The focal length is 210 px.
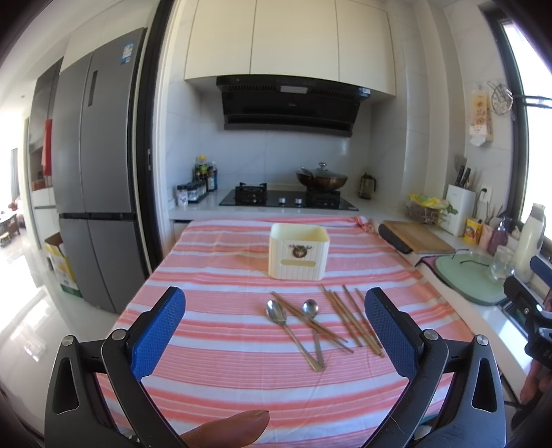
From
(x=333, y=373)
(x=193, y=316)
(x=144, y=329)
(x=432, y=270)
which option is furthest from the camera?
(x=432, y=270)

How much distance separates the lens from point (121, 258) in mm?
1002

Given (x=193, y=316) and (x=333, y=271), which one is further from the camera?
(x=333, y=271)

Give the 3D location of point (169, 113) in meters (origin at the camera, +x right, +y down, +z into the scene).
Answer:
(-0.515, -0.567, 0.853)

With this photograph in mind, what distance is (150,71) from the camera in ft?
2.145

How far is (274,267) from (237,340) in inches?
9.61

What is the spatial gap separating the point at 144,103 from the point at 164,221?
22.96 inches

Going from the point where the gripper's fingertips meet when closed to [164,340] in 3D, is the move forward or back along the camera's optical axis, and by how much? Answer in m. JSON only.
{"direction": "back", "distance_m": 0.052}

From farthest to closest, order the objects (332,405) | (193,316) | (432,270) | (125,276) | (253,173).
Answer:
(253,173) > (125,276) > (432,270) > (193,316) > (332,405)

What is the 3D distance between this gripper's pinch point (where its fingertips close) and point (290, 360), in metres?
0.290

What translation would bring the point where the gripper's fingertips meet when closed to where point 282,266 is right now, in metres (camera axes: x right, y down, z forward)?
(0.023, 0.069, 0.442)

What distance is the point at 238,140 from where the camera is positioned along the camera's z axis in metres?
1.408

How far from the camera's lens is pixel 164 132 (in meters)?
0.827

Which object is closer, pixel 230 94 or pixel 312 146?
pixel 230 94

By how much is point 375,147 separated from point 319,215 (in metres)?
0.803

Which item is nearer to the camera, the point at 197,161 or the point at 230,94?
the point at 230,94

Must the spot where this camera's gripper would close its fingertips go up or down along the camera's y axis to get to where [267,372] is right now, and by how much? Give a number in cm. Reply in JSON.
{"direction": "down", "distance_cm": 21.4}

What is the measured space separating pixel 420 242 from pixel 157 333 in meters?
0.849

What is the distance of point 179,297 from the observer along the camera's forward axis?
10.1 centimetres

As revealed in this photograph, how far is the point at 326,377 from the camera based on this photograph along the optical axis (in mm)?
293

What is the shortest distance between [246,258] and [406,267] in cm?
54.9

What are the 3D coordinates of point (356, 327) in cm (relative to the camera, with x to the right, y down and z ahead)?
(18.2, 21.9, 40.9)

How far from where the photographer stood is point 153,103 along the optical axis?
0.722 metres

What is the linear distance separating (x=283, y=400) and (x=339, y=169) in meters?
1.502

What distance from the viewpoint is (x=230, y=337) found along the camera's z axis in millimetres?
381

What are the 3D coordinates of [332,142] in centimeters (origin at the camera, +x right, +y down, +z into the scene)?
(42.3, -62.3, 142.3)

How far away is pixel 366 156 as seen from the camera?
4.772ft
